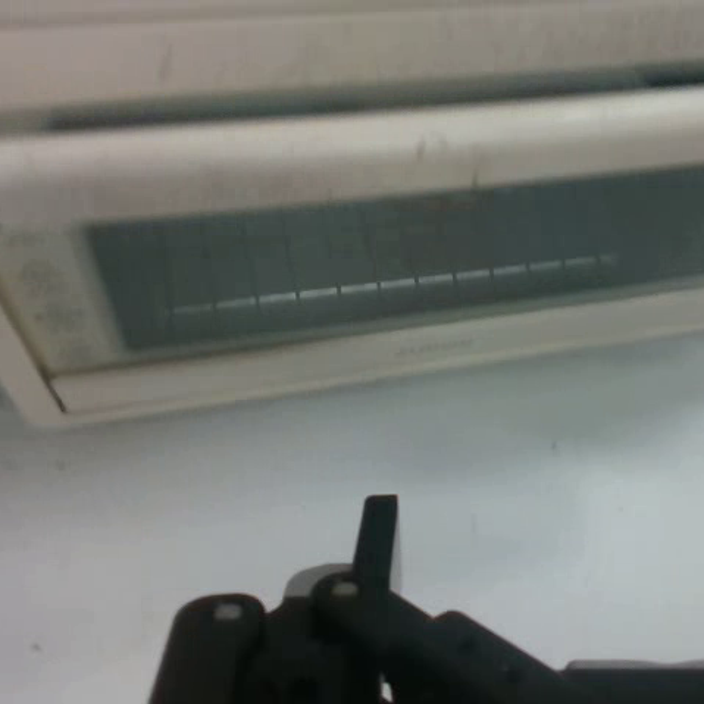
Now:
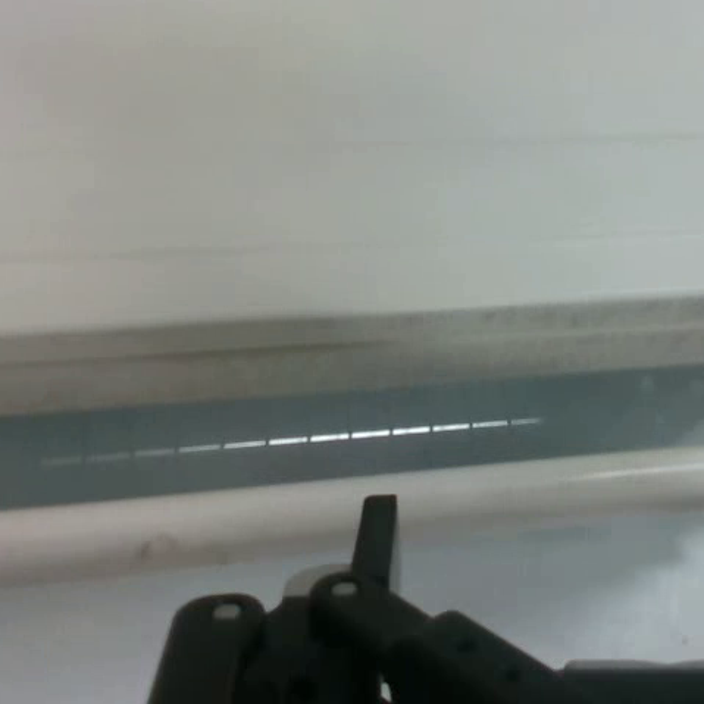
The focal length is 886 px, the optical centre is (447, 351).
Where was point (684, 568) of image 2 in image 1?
out of view
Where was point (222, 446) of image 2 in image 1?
[327, 290]
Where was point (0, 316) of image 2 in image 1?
out of view
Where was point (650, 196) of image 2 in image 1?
out of view
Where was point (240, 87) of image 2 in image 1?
out of view
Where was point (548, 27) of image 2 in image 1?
out of view
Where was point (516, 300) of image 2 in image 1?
out of view
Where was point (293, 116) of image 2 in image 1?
out of view
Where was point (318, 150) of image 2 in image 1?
out of view
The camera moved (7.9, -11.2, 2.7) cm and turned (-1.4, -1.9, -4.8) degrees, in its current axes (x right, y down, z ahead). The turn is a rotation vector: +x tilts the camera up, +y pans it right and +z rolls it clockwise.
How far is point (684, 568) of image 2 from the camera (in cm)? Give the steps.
Same point in image 1: out of view, so can't triangulate
Depth by eye ≈ 55.8 cm
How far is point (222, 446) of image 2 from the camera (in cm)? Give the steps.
Same point in image 1: (327, 290)
Lens distortion: small
With the camera's turn undone = (327, 290) rotated by (1.4, 1.9, 4.8) degrees = (363, 260)
Parallax in y = 260 − 446 = -186 px
Pixels from centre = 260 − 351 = -91 px
Depth = (focal length × move down − pixels from centre × move ahead) ÷ parallax = (886 × (-11.2) − (-91) × 2.7) ÷ (-186) = (-9923.2 − (-245.7)) ÷ (-186) = -9677.5 ÷ (-186) = 52.0 cm
